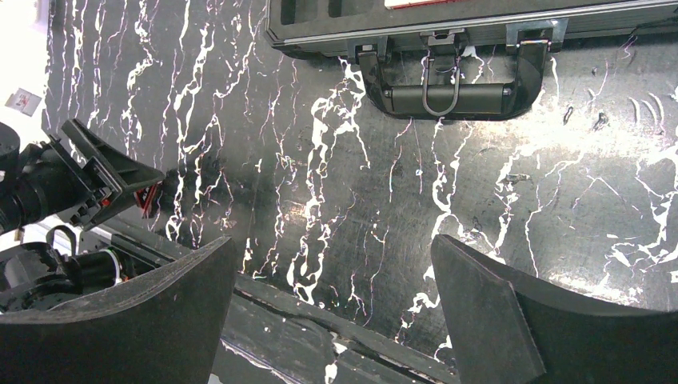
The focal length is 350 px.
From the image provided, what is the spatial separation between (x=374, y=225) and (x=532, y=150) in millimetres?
150

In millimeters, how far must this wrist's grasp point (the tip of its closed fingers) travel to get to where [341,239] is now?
206

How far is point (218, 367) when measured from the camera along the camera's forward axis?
43.7 centimetres

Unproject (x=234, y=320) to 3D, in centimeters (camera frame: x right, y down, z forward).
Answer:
(-13.1, 15.5, 42.9)

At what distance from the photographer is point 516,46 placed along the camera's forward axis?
0.237m

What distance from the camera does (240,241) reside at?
416 millimetres

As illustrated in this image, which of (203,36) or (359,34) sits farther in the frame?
(203,36)

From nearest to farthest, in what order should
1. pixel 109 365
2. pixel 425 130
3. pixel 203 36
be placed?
pixel 109 365
pixel 425 130
pixel 203 36

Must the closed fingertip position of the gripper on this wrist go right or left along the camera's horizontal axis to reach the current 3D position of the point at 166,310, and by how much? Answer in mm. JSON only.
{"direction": "left", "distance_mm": 42}

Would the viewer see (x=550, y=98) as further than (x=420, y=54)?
No

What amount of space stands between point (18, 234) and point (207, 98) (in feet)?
1.606

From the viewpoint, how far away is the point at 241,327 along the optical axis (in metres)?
0.424

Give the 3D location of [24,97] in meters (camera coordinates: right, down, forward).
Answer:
(-0.354, -0.111, 0.386)

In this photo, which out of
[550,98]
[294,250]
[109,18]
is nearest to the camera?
[550,98]

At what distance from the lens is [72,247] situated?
560 millimetres

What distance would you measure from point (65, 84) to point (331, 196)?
1.761 feet

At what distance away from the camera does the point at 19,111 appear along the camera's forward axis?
376 millimetres

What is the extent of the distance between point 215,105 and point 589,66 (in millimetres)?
378

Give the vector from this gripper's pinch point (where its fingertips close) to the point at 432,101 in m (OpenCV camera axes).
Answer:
(0.078, -0.097, 0.136)

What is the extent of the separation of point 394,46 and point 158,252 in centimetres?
42.1

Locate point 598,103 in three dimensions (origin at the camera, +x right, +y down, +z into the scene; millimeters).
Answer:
(191, -68, 253)

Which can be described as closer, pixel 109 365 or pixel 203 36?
pixel 109 365

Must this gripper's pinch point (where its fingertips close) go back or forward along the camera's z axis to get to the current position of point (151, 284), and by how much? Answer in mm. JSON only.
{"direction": "back", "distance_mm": 61}

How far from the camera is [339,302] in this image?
358 millimetres

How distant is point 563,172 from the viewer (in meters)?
0.265

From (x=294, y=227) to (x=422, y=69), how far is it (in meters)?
0.205

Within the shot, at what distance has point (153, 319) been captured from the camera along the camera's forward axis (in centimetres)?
8.1
